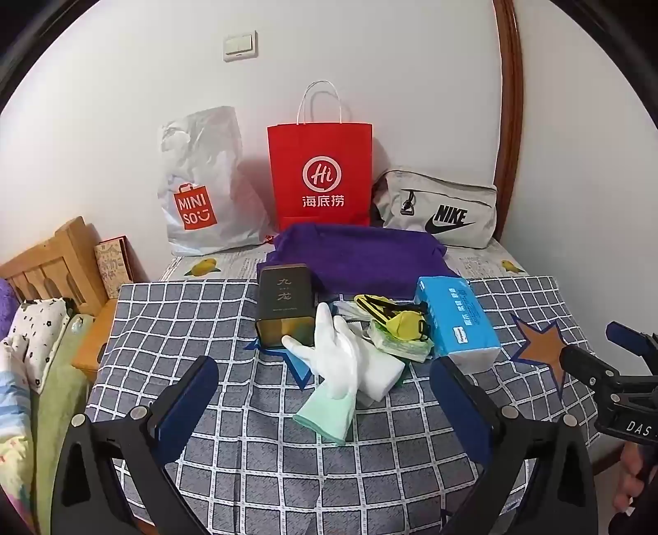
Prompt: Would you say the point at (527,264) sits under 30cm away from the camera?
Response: No

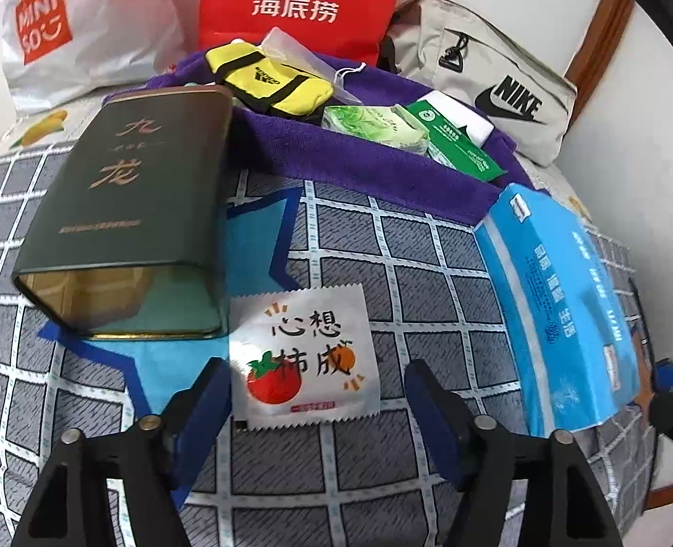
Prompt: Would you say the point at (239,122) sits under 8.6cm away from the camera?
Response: No

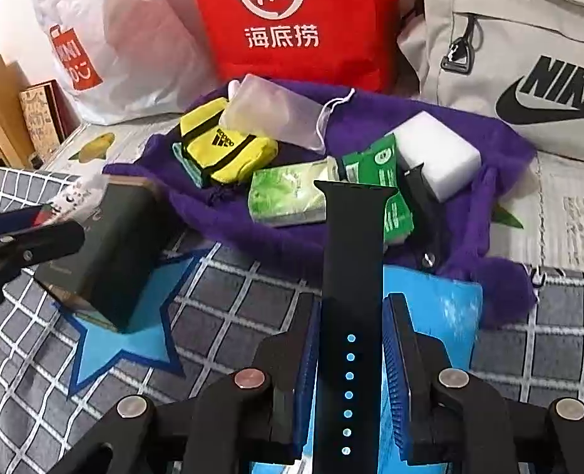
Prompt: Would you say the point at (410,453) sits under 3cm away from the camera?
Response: No

